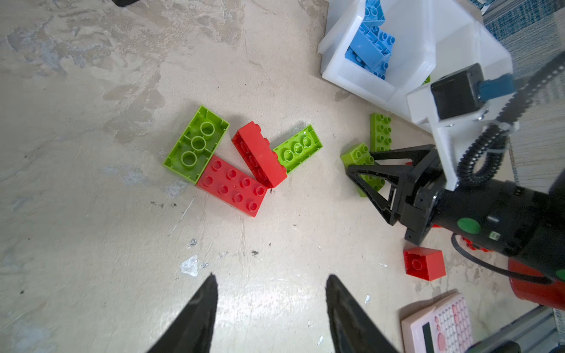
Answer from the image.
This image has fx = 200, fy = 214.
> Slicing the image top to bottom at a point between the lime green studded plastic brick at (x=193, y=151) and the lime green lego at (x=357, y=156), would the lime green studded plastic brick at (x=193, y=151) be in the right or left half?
Left.
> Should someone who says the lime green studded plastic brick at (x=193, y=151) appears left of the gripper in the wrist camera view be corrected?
No.
